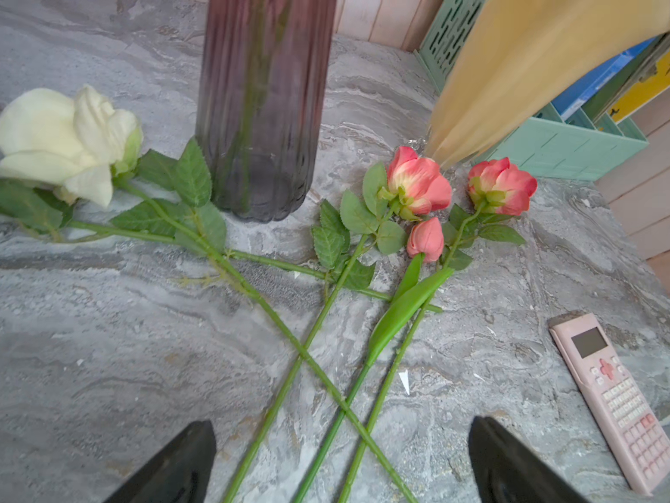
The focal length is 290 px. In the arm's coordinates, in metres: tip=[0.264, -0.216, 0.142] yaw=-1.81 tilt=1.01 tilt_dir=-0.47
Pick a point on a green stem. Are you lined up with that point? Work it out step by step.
Green stem: at (367, 365)
Spot straight below the gripper: (278, 432)
Gap right in the picture ~ 0.067 m
Gap up in the picture ~ 0.045 m
Picture right, in the arm's axes = (cos(yaw), sin(yaw)) = (cos(-1.81), sin(-1.81)) = (-0.237, -0.972)
Picture up, in the arm's axes = (-sin(yaw), cos(yaw)) = (0.972, -0.237)
Move = gap right * picture right + gap up * picture up = 0.067 * (-0.237, -0.972) + 0.045 * (0.972, -0.237) = (0.028, -0.076) m
New position = tip + move = (0.264, -0.216) + (0.028, -0.076) = (0.292, -0.292) m
Length of the move = sqrt(0.028**2 + (-0.076)**2) = 0.081 m
Lined up (within 0.02 m)? 0.081 >= 0.02, so no
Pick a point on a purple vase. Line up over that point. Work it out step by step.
Purple vase: at (267, 38)
Spot straight below the gripper: (278, 432)
Gap right in the picture ~ -0.045 m
Gap up in the picture ~ 0.171 m
Picture right, in the arm's axes = (cos(yaw), sin(yaw)) = (cos(-1.81), sin(-1.81)) = (-0.237, -0.972)
Picture up, in the arm's axes = (-sin(yaw), cos(yaw)) = (0.972, -0.237)
Move = gap right * picture right + gap up * picture up = -0.045 * (-0.237, -0.972) + 0.171 * (0.972, -0.237) = (0.177, 0.003) m
New position = tip + move = (0.264, -0.216) + (0.177, 0.003) = (0.441, -0.213) m
Length of the move = sqrt(0.177**2 + 0.003**2) = 0.177 m
Lined up before moving (within 0.02 m)? 0.177 >= 0.02, so no
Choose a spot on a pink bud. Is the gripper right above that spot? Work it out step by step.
Pink bud: at (427, 234)
Spot straight below the gripper: (278, 432)
Gap right in the picture ~ 0.127 m
Gap up in the picture ~ 0.162 m
Picture right, in the arm's axes = (cos(yaw), sin(yaw)) = (cos(-1.81), sin(-1.81)) = (-0.237, -0.972)
Picture up, in the arm's axes = (-sin(yaw), cos(yaw)) = (0.972, -0.237)
Move = gap right * picture right + gap up * picture up = 0.127 * (-0.237, -0.972) + 0.162 * (0.972, -0.237) = (0.127, -0.162) m
New position = tip + move = (0.264, -0.216) + (0.127, -0.162) = (0.391, -0.378) m
Length of the move = sqrt(0.127**2 + (-0.162)**2) = 0.206 m
Lined up (within 0.02 m)? 0.206 >= 0.02, so no
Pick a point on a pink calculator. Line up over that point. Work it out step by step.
Pink calculator: at (646, 455)
Spot straight below the gripper: (278, 432)
Gap right in the picture ~ 0.372 m
Gap up in the picture ~ -0.022 m
Picture right, in the arm's axes = (cos(yaw), sin(yaw)) = (cos(-1.81), sin(-1.81)) = (-0.237, -0.972)
Picture up, in the arm's axes = (-sin(yaw), cos(yaw)) = (0.972, -0.237)
Move = gap right * picture right + gap up * picture up = 0.372 * (-0.237, -0.972) + (-0.022) * (0.972, -0.237) = (-0.110, -0.356) m
New position = tip + move = (0.264, -0.216) + (-0.110, -0.356) = (0.154, -0.572) m
Length of the move = sqrt((-0.110)**2 + (-0.356)**2) = 0.373 m
Lined up before moving (within 0.02 m)? 0.373 >= 0.02, so no
